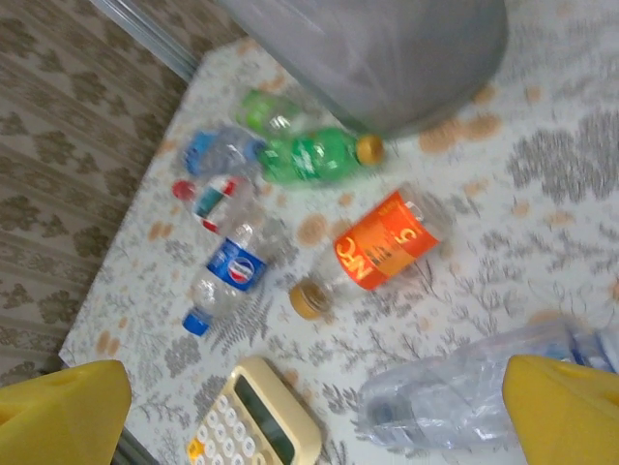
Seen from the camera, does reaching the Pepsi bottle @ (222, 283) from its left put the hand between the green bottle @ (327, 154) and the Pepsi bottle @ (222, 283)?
no
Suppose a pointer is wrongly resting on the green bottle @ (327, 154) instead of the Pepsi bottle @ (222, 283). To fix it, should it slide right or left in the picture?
left
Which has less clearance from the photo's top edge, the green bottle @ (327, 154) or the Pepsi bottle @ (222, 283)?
the green bottle
